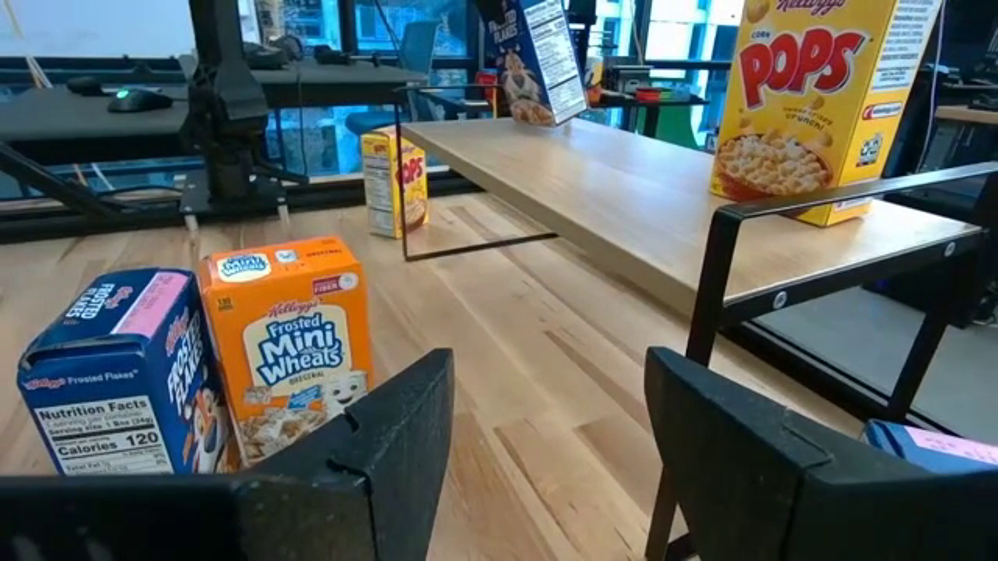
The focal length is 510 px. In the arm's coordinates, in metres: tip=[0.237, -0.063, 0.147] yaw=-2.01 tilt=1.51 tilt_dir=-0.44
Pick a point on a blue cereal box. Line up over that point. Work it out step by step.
Blue cereal box: pixel (119, 387)
Where the gripper would land: below the image
Gap right in the image ≈ -0.155 m
Gap up in the image ≈ 0.063 m
Image right, in the arm's axes = (cos(yaw), sin(yaw)) = (cos(-2.01), sin(-2.01)) = (-0.425, -0.905)
Image up, in the arm's axes = (-sin(yaw), cos(yaw)) = (0.905, -0.425)
Move = gap right × image right + gap up × image up = -0.155 × (-0.425, -0.905) + 0.063 × (0.905, -0.425) = (0.123, 0.114) m
New position = tip + move = (0.237, -0.063) + (0.123, 0.114) = (0.360, 0.051) m
Length of the move = √(0.123² + 0.114²) = 0.168 m
Lined up before the move (within 0.02 m)? 0.168 ≥ 0.02, so no
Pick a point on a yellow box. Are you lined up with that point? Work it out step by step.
Yellow box: pixel (827, 52)
Where the gripper would land: below the image
Gap right in the image ≈ 0.136 m
Gap up in the image ≈ 0.163 m
Image right, in the arm's axes = (cos(yaw), sin(yaw)) = (cos(-2.01), sin(-2.01)) = (-0.425, -0.905)
Image up, in the arm's axes = (-sin(yaw), cos(yaw)) = (0.905, -0.425)
Move = gap right × image right + gap up × image up = 0.136 × (-0.425, -0.905) + 0.163 × (0.905, -0.425) = (0.090, -0.192) m
New position = tip + move = (0.237, -0.063) + (0.090, -0.192) = (0.327, -0.255) m
Length of the move = √(0.090² + (-0.192)²) = 0.212 m
Lined up (within 0.02 m)? 0.212 ≥ 0.02, so no
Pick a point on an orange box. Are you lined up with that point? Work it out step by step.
Orange box: pixel (286, 289)
Where the gripper would land: below the image
Gap right in the image ≈ -0.118 m
Gap up in the image ≈ 0.131 m
Image right, in the arm's axes = (cos(yaw), sin(yaw)) = (cos(-2.01), sin(-2.01)) = (-0.425, -0.905)
Image up, in the arm's axes = (-sin(yaw), cos(yaw)) = (0.905, -0.425)
Move = gap right × image right + gap up × image up = -0.118 × (-0.425, -0.905) + 0.131 × (0.905, -0.425) = (0.169, 0.051) m
New position = tip + move = (0.237, -0.063) + (0.169, 0.051) = (0.406, -0.012) m
Length of the move = √(0.169² + 0.051²) = 0.177 m
Lined up (within 0.02 m)? 0.177 ≥ 0.02, so no
